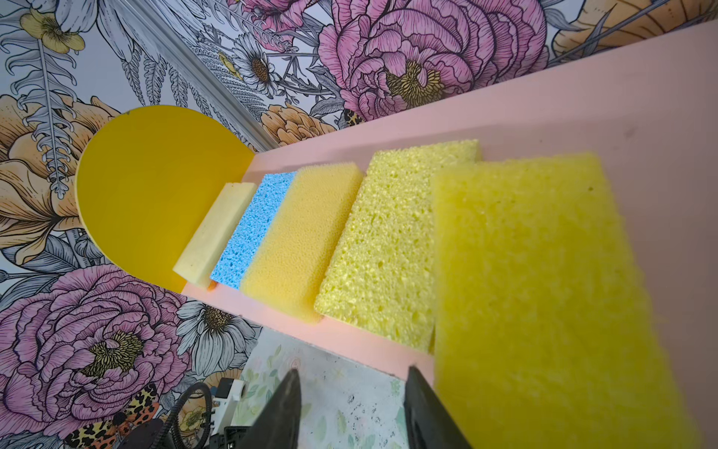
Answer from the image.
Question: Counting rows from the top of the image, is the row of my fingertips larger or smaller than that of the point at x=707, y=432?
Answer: smaller

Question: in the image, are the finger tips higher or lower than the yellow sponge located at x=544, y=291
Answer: lower

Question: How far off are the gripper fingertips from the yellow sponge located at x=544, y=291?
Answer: 7.7 cm

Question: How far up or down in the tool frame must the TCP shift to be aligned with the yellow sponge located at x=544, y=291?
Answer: up by 3.1 cm

